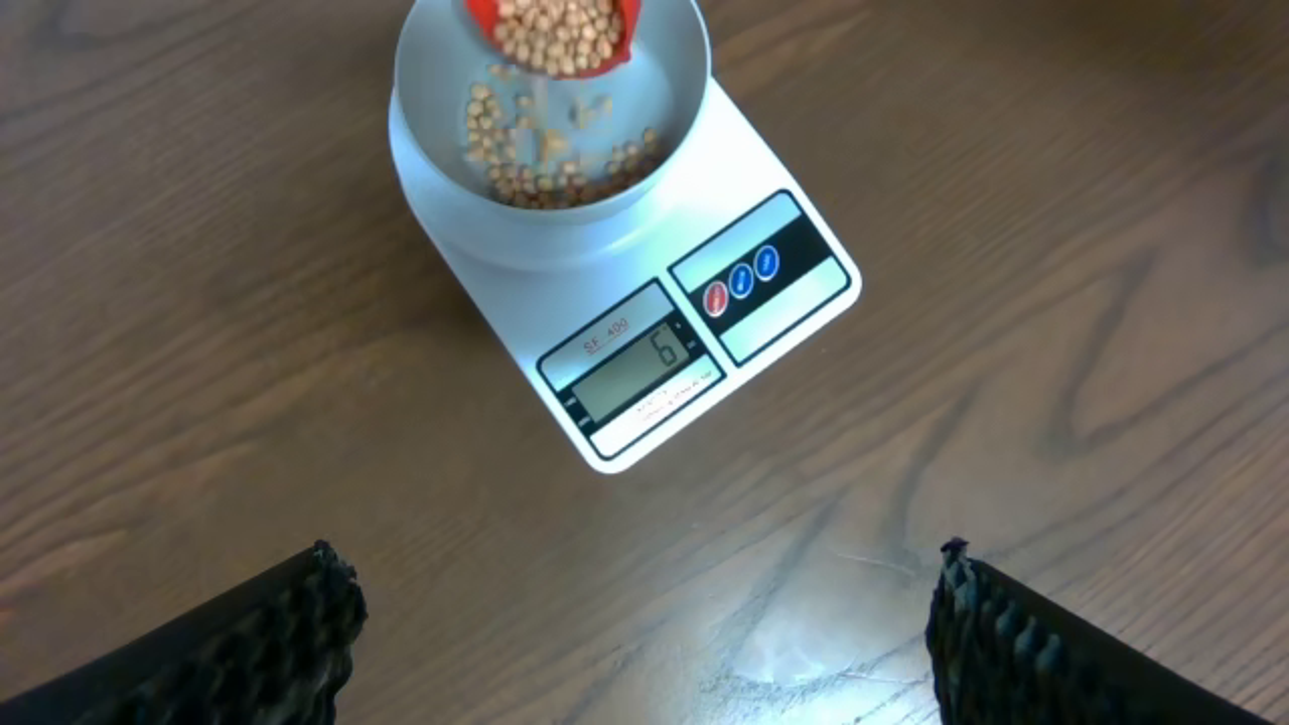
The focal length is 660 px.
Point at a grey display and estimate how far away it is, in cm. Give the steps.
Pixel: (655, 353)
Opposite edges: (582, 405), (678, 338)
Size in pixels = √((678 - 582)² + (405 - 338)²) = 117 px
Real size ≈ 5.2 cm
Depth = focal length × real size / size in pixels = 660 × 5.2 / 117 = 29.3 cm
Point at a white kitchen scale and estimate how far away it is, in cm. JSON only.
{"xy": [647, 303], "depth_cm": 29.6}
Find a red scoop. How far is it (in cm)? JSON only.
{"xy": [615, 61], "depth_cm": 24.0}
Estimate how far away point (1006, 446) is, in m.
0.30
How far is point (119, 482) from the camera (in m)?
0.31
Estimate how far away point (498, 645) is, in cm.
29.4
